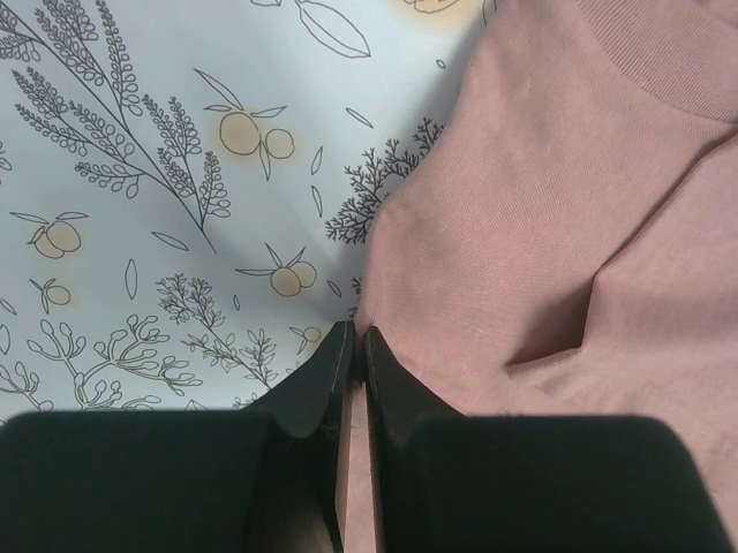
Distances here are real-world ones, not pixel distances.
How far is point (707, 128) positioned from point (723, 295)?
69 mm

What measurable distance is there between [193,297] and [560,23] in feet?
0.43

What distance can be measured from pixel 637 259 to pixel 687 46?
68mm

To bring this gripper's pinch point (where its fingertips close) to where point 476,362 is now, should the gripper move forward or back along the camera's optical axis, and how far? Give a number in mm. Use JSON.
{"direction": "forward", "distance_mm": 24}

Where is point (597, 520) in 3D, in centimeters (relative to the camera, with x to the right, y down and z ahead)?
(1.6, 1.6, 2.9)

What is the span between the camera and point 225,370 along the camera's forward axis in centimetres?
16.0

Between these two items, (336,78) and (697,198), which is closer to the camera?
(336,78)

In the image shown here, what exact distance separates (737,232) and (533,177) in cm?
8.3

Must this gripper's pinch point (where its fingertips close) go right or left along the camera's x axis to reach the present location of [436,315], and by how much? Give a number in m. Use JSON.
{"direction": "right", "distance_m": 0.029}

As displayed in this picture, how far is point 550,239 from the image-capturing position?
15.2cm

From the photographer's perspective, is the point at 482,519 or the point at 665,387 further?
the point at 665,387

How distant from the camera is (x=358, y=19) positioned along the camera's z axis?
114mm

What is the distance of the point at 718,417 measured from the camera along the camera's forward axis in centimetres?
20.8

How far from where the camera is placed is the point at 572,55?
0.12m

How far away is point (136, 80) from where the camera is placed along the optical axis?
114 mm

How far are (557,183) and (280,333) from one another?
0.10 m

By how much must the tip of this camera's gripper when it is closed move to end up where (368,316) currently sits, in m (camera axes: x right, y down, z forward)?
(0.004, -0.006, 0.002)

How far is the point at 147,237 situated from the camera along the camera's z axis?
134 millimetres

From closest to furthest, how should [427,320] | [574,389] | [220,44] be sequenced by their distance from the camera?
[220,44] < [427,320] < [574,389]

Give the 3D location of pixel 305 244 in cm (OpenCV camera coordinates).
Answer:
(-1.7, -1.1, 14.2)

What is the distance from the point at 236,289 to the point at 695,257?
0.16 meters

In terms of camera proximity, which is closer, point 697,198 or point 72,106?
point 72,106

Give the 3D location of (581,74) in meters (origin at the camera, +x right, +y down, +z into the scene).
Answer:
(0.061, -0.057, 0.123)

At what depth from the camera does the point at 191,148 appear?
12.4cm

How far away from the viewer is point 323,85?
0.12 meters

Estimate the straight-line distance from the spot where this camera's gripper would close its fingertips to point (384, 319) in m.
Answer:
0.01

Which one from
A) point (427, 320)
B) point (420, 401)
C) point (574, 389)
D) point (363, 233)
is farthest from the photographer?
point (574, 389)
